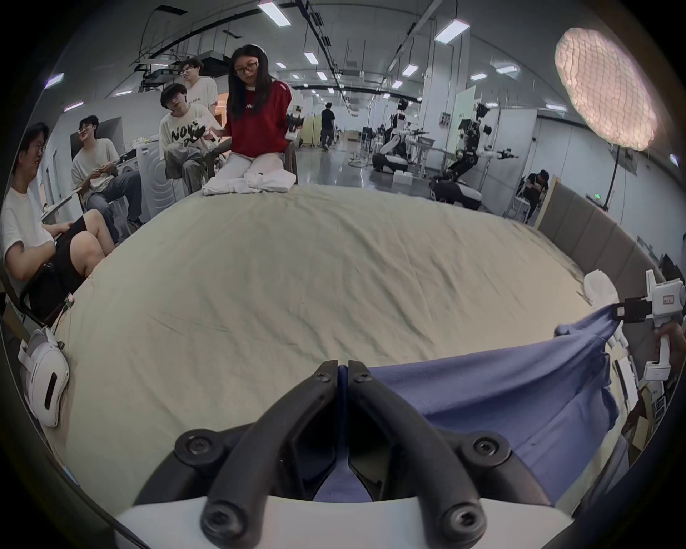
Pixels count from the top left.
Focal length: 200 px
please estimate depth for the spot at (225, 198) Somewhere near 67.3 centimetres.
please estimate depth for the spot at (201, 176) Somewhere near 109.2 centimetres.
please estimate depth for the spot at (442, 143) Somewhere near 440.0 centimetres.
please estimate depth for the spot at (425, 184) Somewhere near 328.6 centimetres.
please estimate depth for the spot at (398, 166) Somewhere near 334.2 centimetres.
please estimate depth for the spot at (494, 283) Somewhere near 39.7 centimetres.
